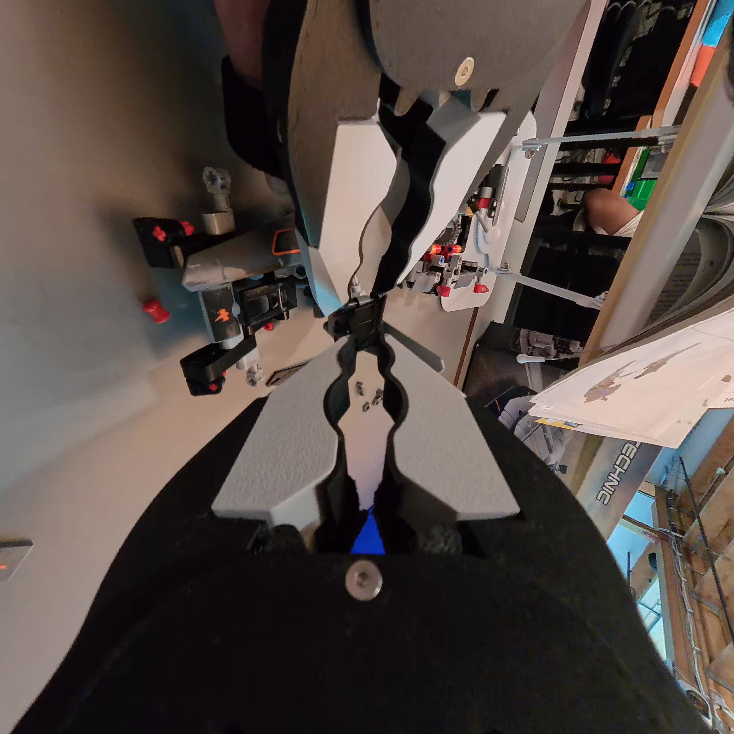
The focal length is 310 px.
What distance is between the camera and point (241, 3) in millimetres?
76

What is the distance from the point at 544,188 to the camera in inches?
19.80

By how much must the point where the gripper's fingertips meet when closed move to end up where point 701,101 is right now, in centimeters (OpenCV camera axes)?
(23.3, -17.1, 6.3)

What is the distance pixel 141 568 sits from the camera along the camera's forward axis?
54mm

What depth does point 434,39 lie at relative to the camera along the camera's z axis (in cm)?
7.1

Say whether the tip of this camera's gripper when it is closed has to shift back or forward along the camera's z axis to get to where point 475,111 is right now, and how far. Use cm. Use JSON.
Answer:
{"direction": "back", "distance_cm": 4.9}

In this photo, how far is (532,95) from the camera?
109 mm

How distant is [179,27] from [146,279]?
0.09 m

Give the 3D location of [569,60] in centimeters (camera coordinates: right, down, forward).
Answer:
(26.3, -39.7, 40.0)

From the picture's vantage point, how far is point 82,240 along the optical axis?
114 millimetres

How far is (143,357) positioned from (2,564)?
9.9 cm

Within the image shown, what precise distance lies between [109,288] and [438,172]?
0.14m

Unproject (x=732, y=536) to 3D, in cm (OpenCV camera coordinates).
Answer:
(529.8, 245.9, 446.6)

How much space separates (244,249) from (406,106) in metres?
0.08

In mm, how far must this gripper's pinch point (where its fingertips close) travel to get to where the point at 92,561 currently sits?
181

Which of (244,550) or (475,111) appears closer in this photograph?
(244,550)

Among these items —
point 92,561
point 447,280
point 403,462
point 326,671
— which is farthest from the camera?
point 447,280

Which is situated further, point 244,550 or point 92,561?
point 92,561

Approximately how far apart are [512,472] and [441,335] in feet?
1.11

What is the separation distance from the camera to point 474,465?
0.241ft

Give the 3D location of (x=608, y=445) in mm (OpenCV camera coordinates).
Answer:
(338, 111, 432)

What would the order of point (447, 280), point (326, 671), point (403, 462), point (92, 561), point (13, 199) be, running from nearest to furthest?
point (326, 671), point (403, 462), point (13, 199), point (92, 561), point (447, 280)

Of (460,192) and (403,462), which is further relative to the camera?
(460,192)

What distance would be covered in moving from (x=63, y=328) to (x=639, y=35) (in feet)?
7.96

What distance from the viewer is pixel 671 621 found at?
13.134 ft

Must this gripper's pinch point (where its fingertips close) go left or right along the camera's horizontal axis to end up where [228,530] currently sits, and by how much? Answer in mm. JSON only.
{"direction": "left", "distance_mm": 28}

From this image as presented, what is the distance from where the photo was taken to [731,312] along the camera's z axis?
0.21 metres
